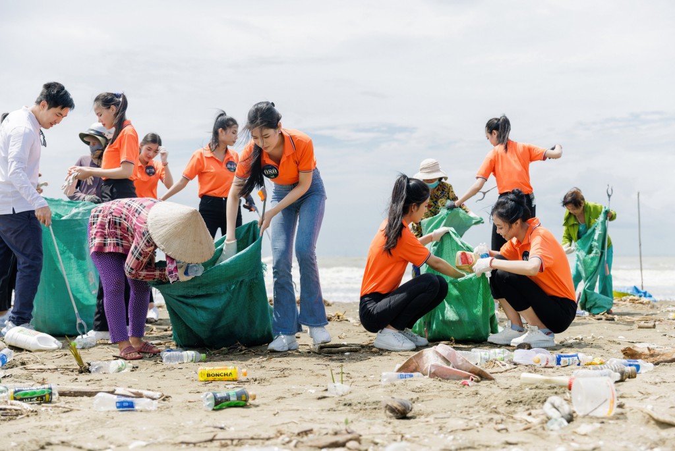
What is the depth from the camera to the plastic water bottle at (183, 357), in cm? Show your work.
Opposite edges: (161, 357), (205, 356)
Physical span across the line of sight ≈ 29.6 cm
Span in the image = sqrt((205 - 161)^2 + (357 - 356)^2) = 44 px
Focal length ≈ 690 px
Distance from the camera = focal length * physical span / span in the image = 690 * 29.6 / 44 = 464.2 cm
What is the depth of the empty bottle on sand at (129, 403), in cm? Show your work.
Opposite edges: (93, 402), (157, 402)
Physical span across the line of sight ≈ 29.6 cm
Span in the image = 157 - 93 = 64 px
Distance from the camera = focal length * physical span / span in the image = 690 * 29.6 / 64 = 319.1 cm
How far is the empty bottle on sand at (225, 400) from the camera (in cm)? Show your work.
Opposite edges: (202, 401), (255, 396)
Physical span across the line of sight ≈ 24.2 cm
Span in the image = sqrt((255 - 202)^2 + (401 - 396)^2) = 53 px
Distance from the camera = focal length * physical span / span in the image = 690 * 24.2 / 53 = 315.1 cm
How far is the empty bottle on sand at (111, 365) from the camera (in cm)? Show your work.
Opposite edges: (88, 369), (132, 365)
Physical span across the line of sight ≈ 27.0 cm
Span in the image = sqrt((132 - 88)^2 + (369 - 365)^2) = 44 px
Distance from the camera = focal length * physical span / span in the image = 690 * 27.0 / 44 = 423.4 cm
